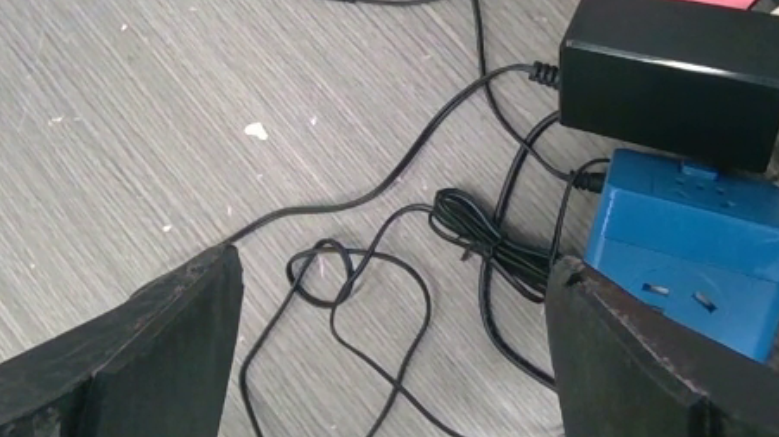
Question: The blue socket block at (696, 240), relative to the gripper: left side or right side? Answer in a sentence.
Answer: The side of the gripper that the blue socket block at (696, 240) is on is the right.

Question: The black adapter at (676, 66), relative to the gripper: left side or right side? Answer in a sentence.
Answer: The side of the gripper that the black adapter at (676, 66) is on is the right.

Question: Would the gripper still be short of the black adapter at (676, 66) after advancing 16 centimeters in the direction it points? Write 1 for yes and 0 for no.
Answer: 0

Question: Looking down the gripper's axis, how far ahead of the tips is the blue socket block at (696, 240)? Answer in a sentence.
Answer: Along where the gripper points, the separation between its tips and the blue socket block at (696, 240) is 4.5 centimeters.

